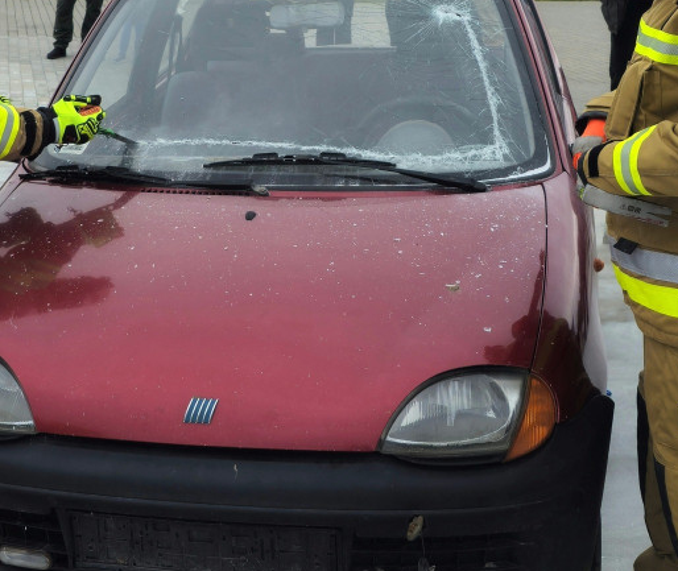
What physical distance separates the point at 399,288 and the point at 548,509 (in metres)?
0.57

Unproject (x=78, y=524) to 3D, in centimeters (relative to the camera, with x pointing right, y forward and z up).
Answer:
(-54, 258, -49)

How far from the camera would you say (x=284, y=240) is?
295 cm

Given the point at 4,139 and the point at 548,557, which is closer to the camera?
the point at 548,557

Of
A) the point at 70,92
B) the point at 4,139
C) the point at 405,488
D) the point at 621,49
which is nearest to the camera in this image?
the point at 405,488

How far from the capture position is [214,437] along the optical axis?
8.18ft

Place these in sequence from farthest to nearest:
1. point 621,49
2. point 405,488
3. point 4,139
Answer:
point 621,49 > point 4,139 > point 405,488

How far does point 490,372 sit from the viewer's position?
2.59 meters

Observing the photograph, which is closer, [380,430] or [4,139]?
[380,430]

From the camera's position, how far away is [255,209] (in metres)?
3.12

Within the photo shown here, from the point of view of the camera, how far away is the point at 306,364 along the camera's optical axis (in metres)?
2.57

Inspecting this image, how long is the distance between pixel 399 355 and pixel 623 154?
603 millimetres

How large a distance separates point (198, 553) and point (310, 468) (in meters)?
0.30

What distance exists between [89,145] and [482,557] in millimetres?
1714

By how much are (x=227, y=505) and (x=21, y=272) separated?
0.85 metres

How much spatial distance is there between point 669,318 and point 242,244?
0.99 metres

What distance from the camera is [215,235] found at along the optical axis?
118 inches

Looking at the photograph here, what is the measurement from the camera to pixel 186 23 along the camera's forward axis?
3.87 meters

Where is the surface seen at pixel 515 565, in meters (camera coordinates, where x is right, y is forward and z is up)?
(0.36, 2.60, -0.57)

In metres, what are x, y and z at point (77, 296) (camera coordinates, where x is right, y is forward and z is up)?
(-0.59, 2.82, -0.02)

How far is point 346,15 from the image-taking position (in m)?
3.80

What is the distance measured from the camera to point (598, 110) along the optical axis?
300cm

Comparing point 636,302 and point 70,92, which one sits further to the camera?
point 70,92
